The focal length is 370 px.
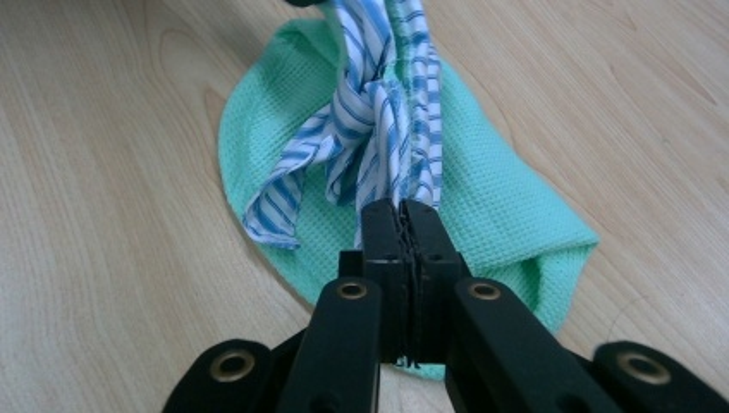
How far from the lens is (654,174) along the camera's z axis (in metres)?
0.21

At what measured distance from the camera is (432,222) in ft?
0.30

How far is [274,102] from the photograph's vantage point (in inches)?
6.84

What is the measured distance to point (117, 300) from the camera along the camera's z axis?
132 mm

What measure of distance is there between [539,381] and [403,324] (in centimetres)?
3.4

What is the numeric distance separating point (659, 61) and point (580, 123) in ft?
0.32

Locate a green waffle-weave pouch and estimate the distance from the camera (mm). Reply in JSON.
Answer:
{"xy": [502, 188], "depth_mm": 152}

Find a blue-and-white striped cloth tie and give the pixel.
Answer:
[370,136]

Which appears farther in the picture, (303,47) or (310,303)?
(303,47)

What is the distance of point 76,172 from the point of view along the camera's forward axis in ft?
0.48

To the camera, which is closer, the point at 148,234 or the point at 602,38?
the point at 148,234

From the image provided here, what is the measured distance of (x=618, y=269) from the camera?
176 mm

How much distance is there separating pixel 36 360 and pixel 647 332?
0.779 ft

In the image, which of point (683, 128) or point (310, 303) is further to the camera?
point (683, 128)

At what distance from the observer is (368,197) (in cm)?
11.6

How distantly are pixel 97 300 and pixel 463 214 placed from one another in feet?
0.45

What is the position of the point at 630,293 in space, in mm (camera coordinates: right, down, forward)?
(124, 40, 172)

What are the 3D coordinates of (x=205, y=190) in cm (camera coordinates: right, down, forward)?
(-6.5, -0.7, 15.5)

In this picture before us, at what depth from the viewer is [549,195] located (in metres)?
0.16
